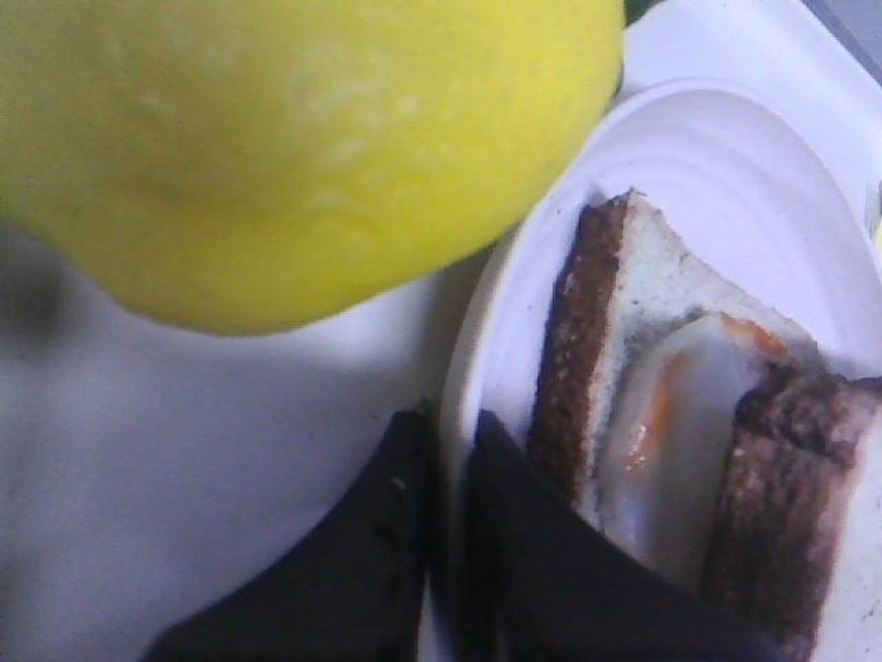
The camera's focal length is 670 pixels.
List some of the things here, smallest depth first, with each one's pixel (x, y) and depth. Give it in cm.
yellow lemon: [214, 166]; 6.0 cm
bread slice: [795, 548]; 12.8 cm
bread slice: [627, 282]; 14.6 cm

